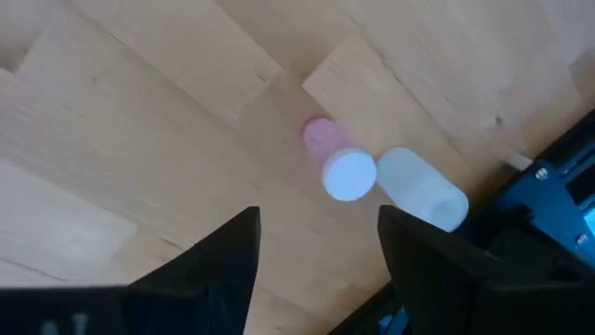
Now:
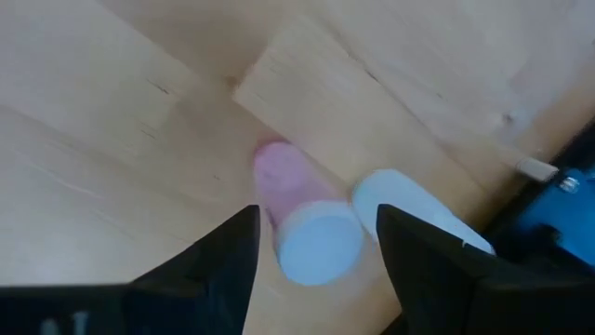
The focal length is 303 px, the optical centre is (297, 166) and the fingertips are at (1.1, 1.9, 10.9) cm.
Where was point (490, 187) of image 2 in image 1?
[482, 173]
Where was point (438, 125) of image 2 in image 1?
[444, 119]
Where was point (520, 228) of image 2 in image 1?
[501, 206]
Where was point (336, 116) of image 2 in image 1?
[369, 105]
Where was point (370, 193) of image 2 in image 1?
[389, 162]
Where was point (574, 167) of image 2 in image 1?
[547, 161]
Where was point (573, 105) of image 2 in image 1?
[552, 115]
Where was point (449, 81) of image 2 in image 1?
[454, 88]
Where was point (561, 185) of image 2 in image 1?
[535, 174]
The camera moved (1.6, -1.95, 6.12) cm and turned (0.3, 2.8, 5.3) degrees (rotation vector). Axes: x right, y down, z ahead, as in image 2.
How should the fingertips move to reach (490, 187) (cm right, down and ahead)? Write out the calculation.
Same point in image 1: (482, 173)
Lens distortion: small
Without the rotation = (482, 173) rotated by (-0.3, -2.8, -5.3) degrees = (462, 158)
Shift in y = 158 - 187 = -29 px
Pixels from centre = 158 - 166 = -8 px
Depth = (focal length × move down - pixels from centre × move ahead) / shift = (303 × (-1.95) - (-8) × 6.12) / (-29) = (-590.85 - (-48.96)) / (-29) = -541.89 / (-29) = 18.7 cm
Right of the camera = (x - centre x) × depth / focal length = (490 - 297) × 18.7 / 303 = 11.9 cm
Down from the camera = (y - centre y) × depth / focal length = (187 - 166) × 18.7 / 303 = 1.3 cm
From the fingertips = (right, down, depth) - fingertips = (11.9, 1.3, 18.7) - (1.1, 1.9, 10.9) = (10.8, -0.6, 7.8) cm
If I closed now, would that point be between the fingertips? no
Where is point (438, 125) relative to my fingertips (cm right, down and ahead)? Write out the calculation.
Same point in image 1: (444, 119)
Lens distortion: small
Without the rotation = (444, 119) rotated by (-0.3, -2.8, -5.3) degrees = (421, 109)
Shift in x = 421 - 438 = -17 px
Pixels from centre = 421 - 297 = 124 px
Depth = (focal length × move right - pixels from centre × move ahead) / shift = (303 × 1.6 - 124 × 6.12) / (-17) = (484.8 - 758.88) / (-17) = -274.08 / (-17) = 16.1 cm
Right of the camera = (x - centre x) × depth / focal length = (438 - 297) × 16.1 / 303 = 7.5 cm
Down from the camera = (y - centre y) × depth / focal length = (125 - 166) × 16.1 / 303 = -2.2 cm
From the fingertips = (right, down, depth) - fingertips = (7.5, -2.2, 16.1) - (1.1, 1.9, 10.9) = (6.4, -4.1, 5.2) cm
If I closed now, would that point be between the fingertips? no
